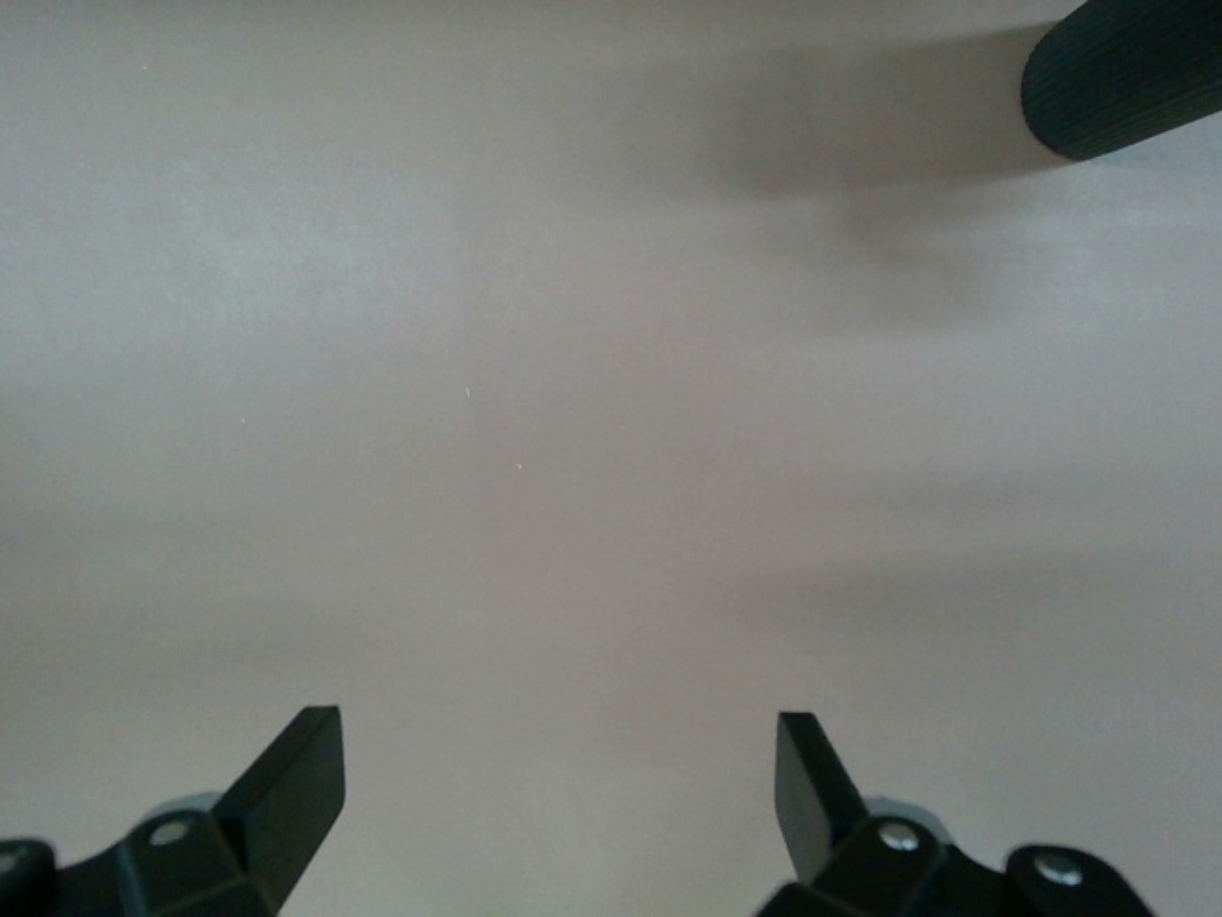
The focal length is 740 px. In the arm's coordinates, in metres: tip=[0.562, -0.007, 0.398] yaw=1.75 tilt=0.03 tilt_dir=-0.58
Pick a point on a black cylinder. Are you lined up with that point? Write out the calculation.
Black cylinder: at (1127, 71)
Going straight down, the gripper lands at: (607, 467)
Error right in the picture ≈ 0.283 m
Error up in the picture ≈ 0.228 m
Picture right, in the arm's axes = (cos(yaw), sin(yaw)) = (cos(1.75), sin(1.75)) = (-0.178, 0.984)
Picture up, in the arm's axes = (-sin(yaw), cos(yaw)) = (-0.984, -0.178)
Move = error right * picture right + error up * picture up = 0.283 * (-0.178, 0.984) + 0.228 * (-0.984, -0.178) = (-0.275, 0.238) m
New position = tip + move = (0.562, -0.007) + (-0.275, 0.238) = (0.287, 0.231) m
Length of the move = sqrt((-0.275)^2 + 0.238^2) = 0.364 m
Lined up (within 0.02 m)? 0.364 >= 0.02, so no
